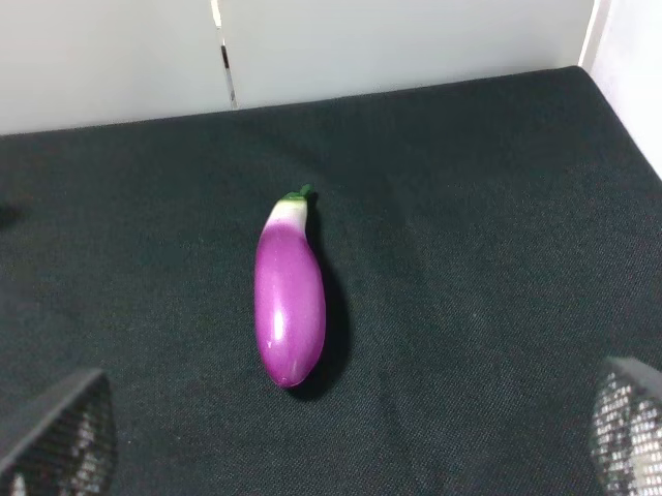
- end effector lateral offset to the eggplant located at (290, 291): 2 centimetres left
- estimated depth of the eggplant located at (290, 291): 44 centimetres
